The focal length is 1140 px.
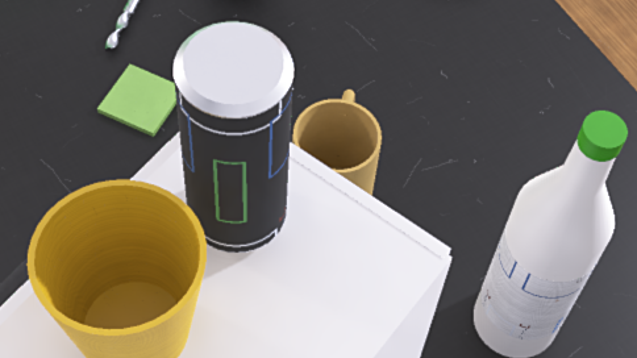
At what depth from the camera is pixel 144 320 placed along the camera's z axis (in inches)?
22.87

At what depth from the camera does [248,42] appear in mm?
513

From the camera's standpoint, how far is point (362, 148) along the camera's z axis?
1025 millimetres

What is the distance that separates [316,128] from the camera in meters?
1.013

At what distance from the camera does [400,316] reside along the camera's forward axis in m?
0.593

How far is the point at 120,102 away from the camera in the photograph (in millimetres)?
1097

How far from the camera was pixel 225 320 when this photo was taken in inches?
23.13

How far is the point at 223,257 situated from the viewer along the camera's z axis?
607 mm
